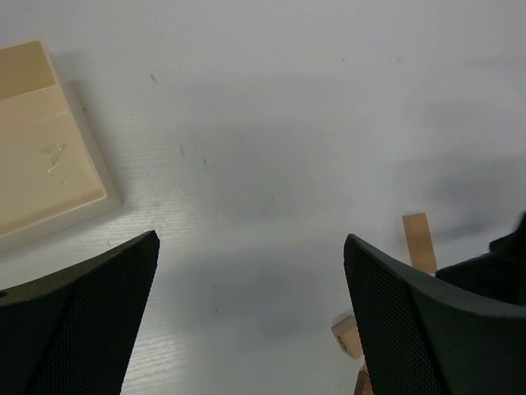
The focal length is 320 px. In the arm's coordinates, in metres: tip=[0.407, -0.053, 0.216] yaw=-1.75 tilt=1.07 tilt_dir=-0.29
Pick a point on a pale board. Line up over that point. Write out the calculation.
Pale board: at (34, 156)
Going straight down, the gripper lands at: (217, 249)
Error right in the image ~ -0.189 m
Error up in the image ~ 0.088 m
Image right, in the arm's axes = (cos(yaw), sin(yaw)) = (cos(-1.75), sin(-1.75)) = (-0.178, -0.984)
Image up, in the arm's axes = (-sin(yaw), cos(yaw)) = (0.984, -0.178)
Move = error right * image right + error up * image up = -0.189 * (-0.178, -0.984) + 0.088 * (0.984, -0.178) = (0.120, 0.170) m
Goal = tip + move = (0.407, -0.053) + (0.120, 0.170) = (0.527, 0.117) m
Distance to move = sqrt(0.120**2 + 0.170**2) = 0.208 m
Lined up already (within 0.02 m)? 0.208 >= 0.02, so no
